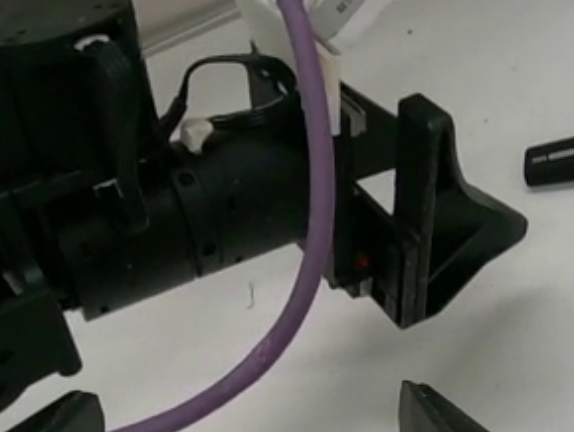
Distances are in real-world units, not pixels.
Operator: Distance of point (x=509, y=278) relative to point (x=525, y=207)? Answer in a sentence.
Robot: It's about 4.3 centimetres.
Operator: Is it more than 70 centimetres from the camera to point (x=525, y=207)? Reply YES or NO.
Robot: NO
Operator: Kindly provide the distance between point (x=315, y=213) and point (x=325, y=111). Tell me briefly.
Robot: Somewhere around 3.3 centimetres.
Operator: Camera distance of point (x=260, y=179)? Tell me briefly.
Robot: Approximately 30.5 centimetres.
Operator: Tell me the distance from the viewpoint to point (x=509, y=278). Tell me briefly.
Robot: Depth: 41.7 centimetres.
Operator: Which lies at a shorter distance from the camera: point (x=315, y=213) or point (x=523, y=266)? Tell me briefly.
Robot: Point (x=315, y=213), I think.
